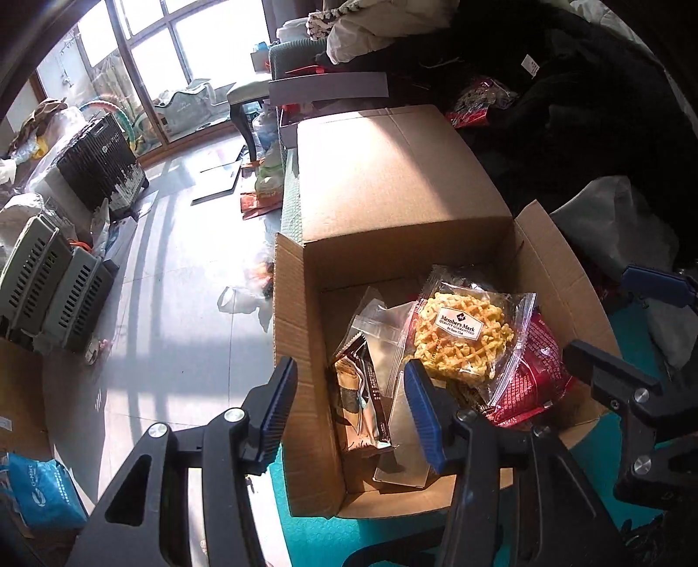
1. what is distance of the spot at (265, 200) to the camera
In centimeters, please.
100.0cm.
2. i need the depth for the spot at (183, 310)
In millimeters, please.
817mm.
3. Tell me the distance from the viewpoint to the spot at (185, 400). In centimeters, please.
66.3cm.
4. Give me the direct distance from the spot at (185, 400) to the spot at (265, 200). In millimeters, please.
797mm.
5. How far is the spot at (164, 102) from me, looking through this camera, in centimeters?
145.0cm.
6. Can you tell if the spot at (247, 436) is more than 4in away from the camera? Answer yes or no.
No.
